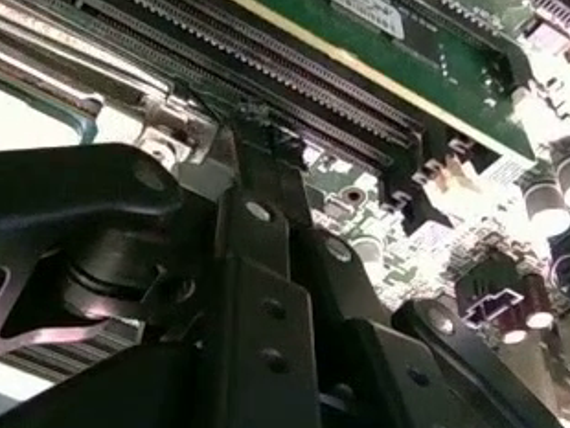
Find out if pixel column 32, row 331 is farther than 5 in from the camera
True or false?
false
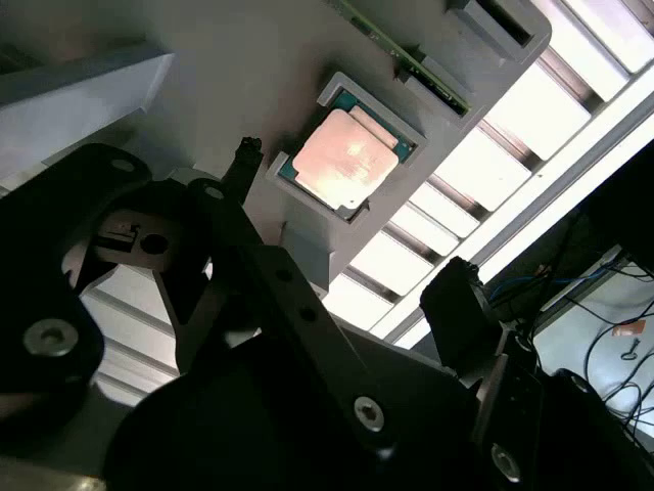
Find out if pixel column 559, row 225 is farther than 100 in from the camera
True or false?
false
